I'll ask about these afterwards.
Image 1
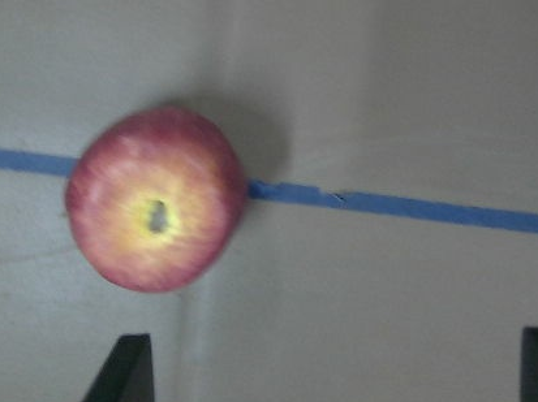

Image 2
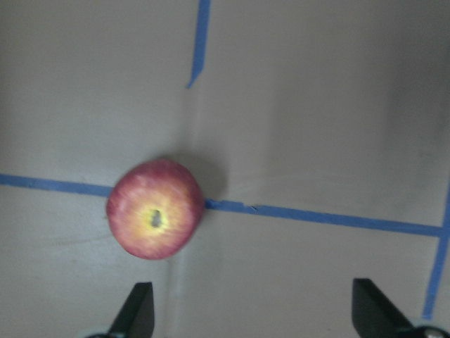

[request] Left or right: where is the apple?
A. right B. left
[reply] B
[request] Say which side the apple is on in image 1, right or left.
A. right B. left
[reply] B
